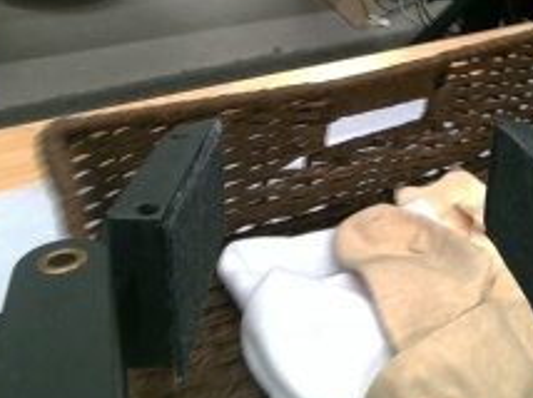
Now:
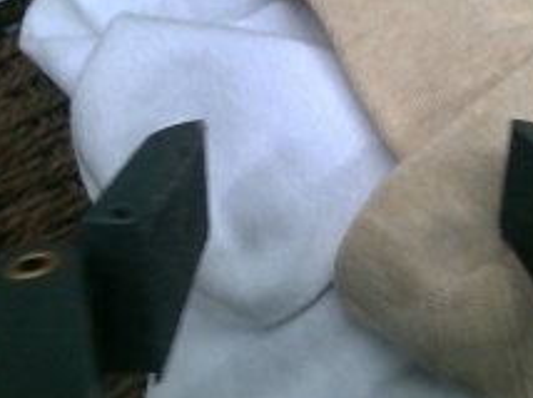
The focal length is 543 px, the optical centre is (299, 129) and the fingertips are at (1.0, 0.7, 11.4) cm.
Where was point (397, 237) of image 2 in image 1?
[396, 383]
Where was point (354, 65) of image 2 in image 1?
[382, 309]
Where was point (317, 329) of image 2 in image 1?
out of view
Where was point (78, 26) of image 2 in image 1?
[244, 266]
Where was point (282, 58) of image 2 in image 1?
[347, 301]
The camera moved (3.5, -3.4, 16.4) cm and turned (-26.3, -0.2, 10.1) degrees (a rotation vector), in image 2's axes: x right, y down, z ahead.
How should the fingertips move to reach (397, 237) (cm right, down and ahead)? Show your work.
Same point in image 1: (396, 383)
Lens distortion: small
Corrected for the turn = (396, 383) rotated by (26.3, 0.2, -10.1) degrees = (408, 100)
Disparity in y = 100 - 237 = -137 px
Pixels from centre = 100 - 129 = -29 px
Depth = (focal length * move down - pixels from centre * move ahead) / disparity = (543 * (-3.4) - (-29) * 16.4) / (-137) = (-1846.2 - (-475.6)) / (-137) = -1370.6 / (-137) = 10.0 cm
Right of the camera = (x - centre x) * depth / focal length = (397 - 299) * 10.0 / 543 = 1.8 cm
Down from the camera = (y - centre y) * depth / focal length = (237 - 129) * 10.0 / 543 = 2.0 cm
From the fingertips = (right, down, depth) - fingertips = (1.8, 2.0, 10.0) - (1.0, 0.7, 11.4) = (0.8, 1.3, -1.4) cm
Is that point where the fingertips would close? yes
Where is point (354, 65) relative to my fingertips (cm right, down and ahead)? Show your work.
Same point in image 1: (382, 309)
Lens distortion: small, but the shift is too small to rely on once the turn is undone
Depth: about 12.6 cm
Right of the camera = (x - centre x) * depth / focal length = (354 - 299) * 12.6 / 543 = 1.3 cm
Down from the camera = (y - centre y) * depth / focal length = (65 - 129) * 12.6 / 543 = -1.5 cm
From the fingertips = (right, down, depth) - fingertips = (1.3, -1.5, 12.6) - (1.0, 0.7, 11.4) = (0.3, -2.2, 1.2) cm
Is that point where the fingertips would close? no
